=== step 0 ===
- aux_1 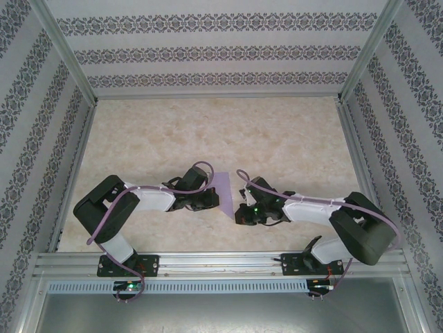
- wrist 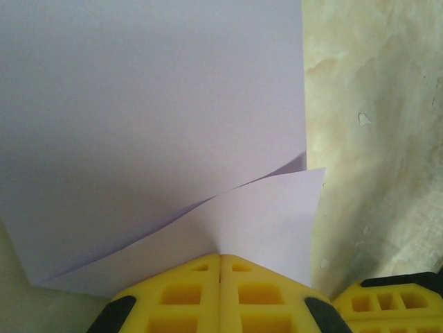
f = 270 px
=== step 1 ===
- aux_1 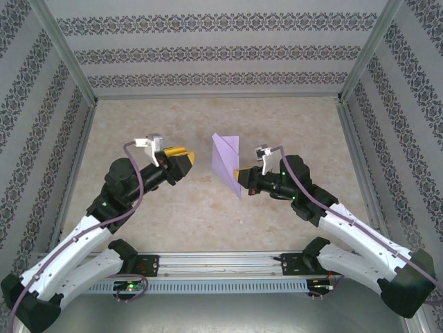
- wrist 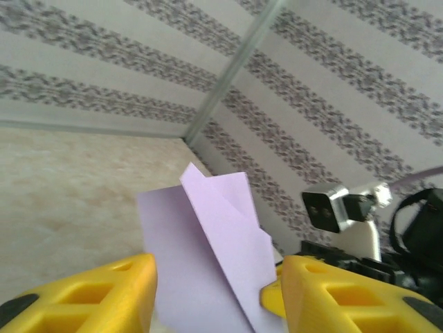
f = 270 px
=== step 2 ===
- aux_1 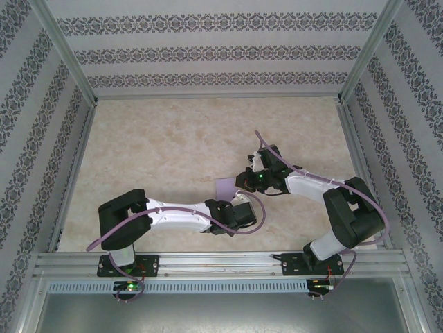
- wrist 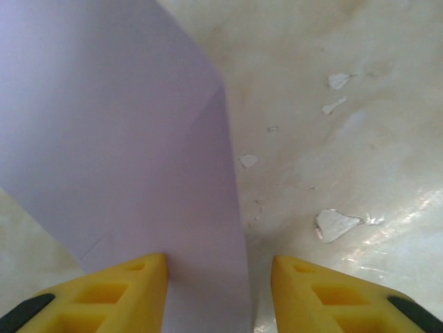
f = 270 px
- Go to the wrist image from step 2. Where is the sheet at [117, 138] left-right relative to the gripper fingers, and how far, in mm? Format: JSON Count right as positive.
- {"right_mm": -46}
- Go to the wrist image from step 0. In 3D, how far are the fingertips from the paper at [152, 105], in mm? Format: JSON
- {"result_mm": 59}
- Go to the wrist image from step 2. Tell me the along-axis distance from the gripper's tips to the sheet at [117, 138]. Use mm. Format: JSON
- {"result_mm": 46}
